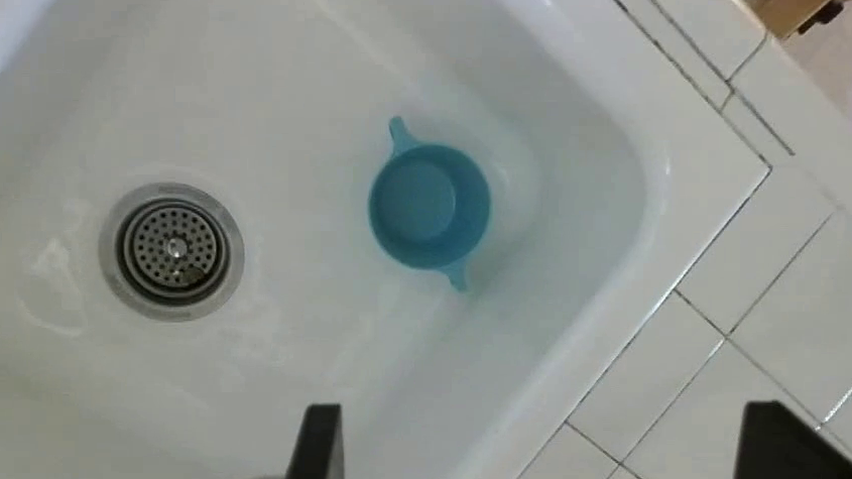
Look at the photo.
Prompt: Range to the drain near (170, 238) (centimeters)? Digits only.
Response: 60.7

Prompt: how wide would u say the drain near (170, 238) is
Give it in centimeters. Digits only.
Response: 11.2

